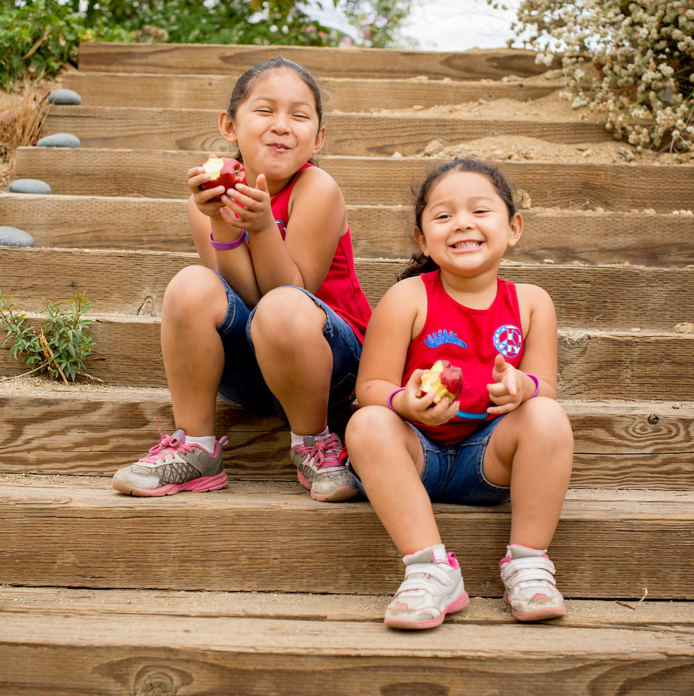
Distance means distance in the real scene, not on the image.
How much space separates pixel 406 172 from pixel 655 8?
5.18 feet

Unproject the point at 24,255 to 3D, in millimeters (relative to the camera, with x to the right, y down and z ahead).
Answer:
(-1097, -313, 2320)

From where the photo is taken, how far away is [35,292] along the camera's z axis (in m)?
2.33

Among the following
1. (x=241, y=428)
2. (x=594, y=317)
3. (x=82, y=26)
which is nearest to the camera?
(x=241, y=428)

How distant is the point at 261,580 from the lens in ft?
4.92

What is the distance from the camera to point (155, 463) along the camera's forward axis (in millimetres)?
1602

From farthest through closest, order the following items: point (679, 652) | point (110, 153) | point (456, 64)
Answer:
point (456, 64) > point (110, 153) > point (679, 652)

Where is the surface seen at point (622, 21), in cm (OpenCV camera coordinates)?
(141, -168, 350)

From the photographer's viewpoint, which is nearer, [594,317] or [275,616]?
[275,616]

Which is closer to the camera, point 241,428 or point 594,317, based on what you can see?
point 241,428

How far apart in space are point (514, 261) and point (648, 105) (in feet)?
5.04

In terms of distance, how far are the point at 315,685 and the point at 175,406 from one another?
2.44 ft

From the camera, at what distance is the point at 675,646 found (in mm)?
1248

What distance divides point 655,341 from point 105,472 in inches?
64.2

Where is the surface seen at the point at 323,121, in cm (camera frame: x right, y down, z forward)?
(-7, -66, 198)

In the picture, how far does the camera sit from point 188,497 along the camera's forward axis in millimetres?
1580

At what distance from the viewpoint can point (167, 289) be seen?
1.59 meters

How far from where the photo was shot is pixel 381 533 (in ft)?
4.92

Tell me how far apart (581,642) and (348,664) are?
1.41 feet

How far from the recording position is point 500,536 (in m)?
1.51

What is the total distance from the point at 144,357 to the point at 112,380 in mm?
127

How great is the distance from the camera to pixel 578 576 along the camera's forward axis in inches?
59.4

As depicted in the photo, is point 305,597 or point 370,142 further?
point 370,142
